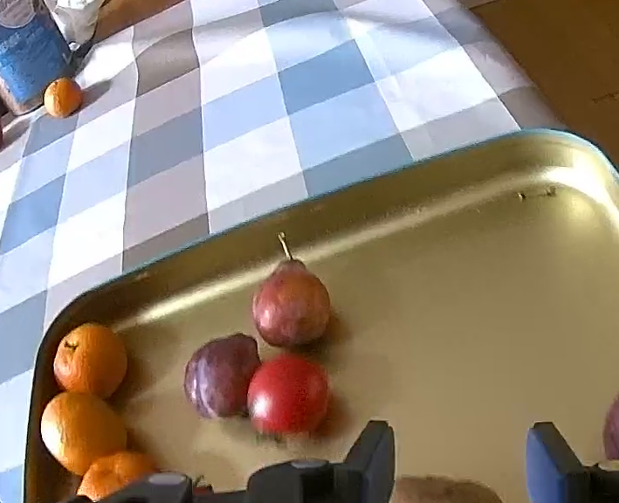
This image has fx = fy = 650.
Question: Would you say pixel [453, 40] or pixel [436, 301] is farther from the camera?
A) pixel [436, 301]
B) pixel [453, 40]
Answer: B

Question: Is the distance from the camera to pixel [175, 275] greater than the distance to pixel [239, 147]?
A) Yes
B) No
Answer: B

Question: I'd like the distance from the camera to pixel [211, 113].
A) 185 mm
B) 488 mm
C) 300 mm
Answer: B

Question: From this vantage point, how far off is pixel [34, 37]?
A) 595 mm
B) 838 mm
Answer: A

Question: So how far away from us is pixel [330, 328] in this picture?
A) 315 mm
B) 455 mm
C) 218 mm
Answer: A

